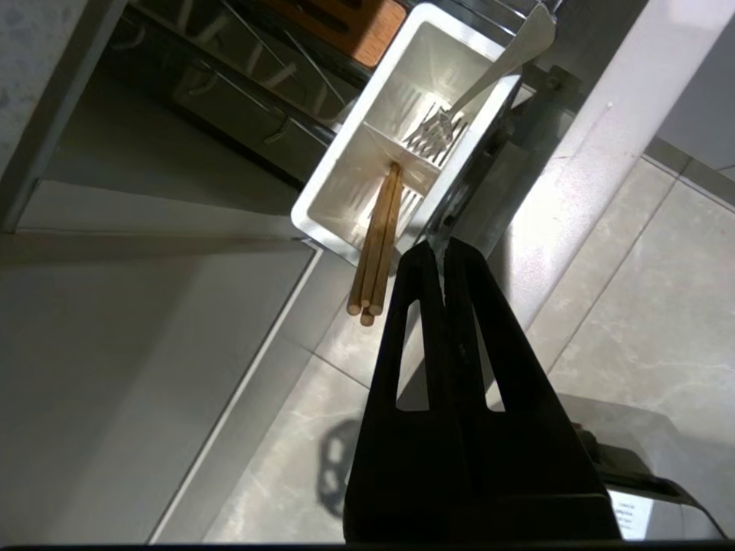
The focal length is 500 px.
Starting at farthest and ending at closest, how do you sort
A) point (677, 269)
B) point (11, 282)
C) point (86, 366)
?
1. point (677, 269)
2. point (86, 366)
3. point (11, 282)

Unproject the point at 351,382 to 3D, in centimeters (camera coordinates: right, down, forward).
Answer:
(-3.0, 19.4, 90.4)

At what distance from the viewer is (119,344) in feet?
0.898

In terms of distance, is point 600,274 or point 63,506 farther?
point 600,274

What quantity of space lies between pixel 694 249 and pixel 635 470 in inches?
14.89

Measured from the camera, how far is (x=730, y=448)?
81.8cm

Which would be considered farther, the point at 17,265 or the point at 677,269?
the point at 677,269

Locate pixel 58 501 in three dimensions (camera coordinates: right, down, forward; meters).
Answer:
(-0.173, 0.127, 0.287)

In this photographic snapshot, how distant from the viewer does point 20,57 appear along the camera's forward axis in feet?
0.366

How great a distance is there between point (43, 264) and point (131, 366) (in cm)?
12.0

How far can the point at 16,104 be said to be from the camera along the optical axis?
0.381 ft

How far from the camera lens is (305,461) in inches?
37.03

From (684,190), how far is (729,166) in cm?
13.9

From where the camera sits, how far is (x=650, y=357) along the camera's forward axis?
2.701 ft

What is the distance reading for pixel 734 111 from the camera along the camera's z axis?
531 mm

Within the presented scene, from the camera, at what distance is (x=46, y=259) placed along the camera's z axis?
196 millimetres

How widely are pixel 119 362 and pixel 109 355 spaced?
14 mm

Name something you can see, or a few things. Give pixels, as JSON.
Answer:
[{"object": "thin wooden chopsticks", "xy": [374, 237]}, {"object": "white plastic cutlery box", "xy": [400, 130]}]
